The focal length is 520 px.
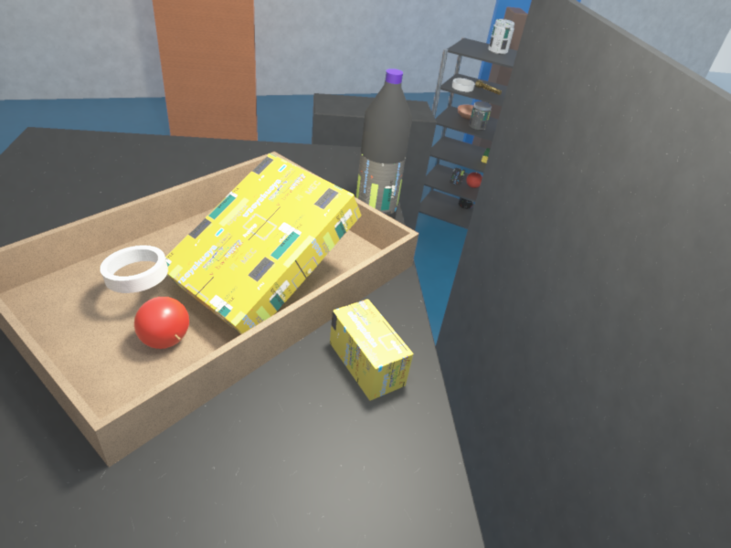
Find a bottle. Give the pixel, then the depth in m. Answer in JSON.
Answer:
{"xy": [385, 146], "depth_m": 0.961}

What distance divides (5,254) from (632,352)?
0.973m

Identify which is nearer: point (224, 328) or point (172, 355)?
point (172, 355)

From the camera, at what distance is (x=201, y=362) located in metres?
0.676

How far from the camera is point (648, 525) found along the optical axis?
75.4 cm

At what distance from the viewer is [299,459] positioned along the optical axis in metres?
0.666

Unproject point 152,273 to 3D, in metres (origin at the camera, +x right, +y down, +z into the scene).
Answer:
(-0.320, -0.001, 0.786)

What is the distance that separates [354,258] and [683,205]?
1.772 ft

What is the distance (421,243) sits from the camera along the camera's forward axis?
2442 millimetres

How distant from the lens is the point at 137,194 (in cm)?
109.2

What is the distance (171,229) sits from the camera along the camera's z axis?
1.007 metres

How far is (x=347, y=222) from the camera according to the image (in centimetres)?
85.5

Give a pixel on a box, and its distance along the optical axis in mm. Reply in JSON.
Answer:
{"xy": [370, 349], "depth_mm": 730}

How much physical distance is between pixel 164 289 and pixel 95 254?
0.523 feet

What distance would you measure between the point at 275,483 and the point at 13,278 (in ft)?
1.805

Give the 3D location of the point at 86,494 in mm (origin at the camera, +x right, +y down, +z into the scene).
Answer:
(-322, 254, 604)

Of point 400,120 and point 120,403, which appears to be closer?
point 120,403

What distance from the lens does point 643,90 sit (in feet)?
2.598

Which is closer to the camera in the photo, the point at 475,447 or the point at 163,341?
the point at 163,341
